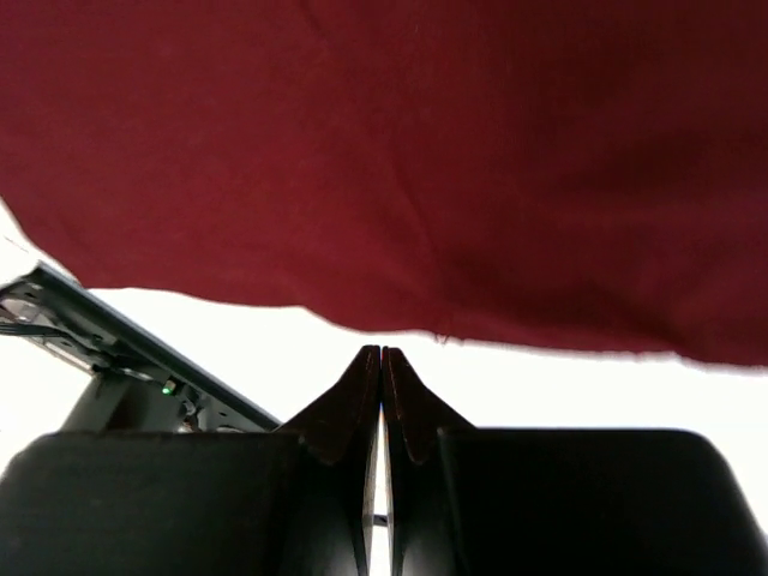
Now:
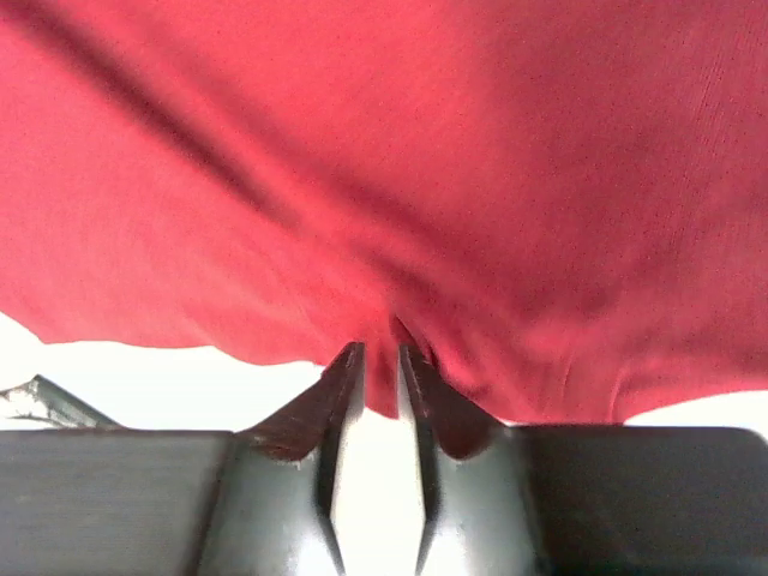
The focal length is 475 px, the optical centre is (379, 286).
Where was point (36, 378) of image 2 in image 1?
[37, 272]
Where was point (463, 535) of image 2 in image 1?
on the gripper
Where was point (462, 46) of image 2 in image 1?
out of view
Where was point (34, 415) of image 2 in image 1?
[32, 324]
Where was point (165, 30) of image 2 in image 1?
out of view
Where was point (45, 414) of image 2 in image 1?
[47, 319]
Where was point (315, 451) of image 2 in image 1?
on the gripper
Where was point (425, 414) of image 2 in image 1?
on the gripper
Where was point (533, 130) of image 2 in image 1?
out of view
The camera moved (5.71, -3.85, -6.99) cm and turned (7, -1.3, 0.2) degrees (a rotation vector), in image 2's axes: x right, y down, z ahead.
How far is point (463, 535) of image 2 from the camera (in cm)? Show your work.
Same point in image 1: it moves with the camera, so can't triangulate
Estimated depth ≈ 5.7 cm
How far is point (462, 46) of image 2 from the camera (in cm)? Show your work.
Same point in image 1: out of view, so can't triangulate
Estimated depth ≈ 9.3 cm
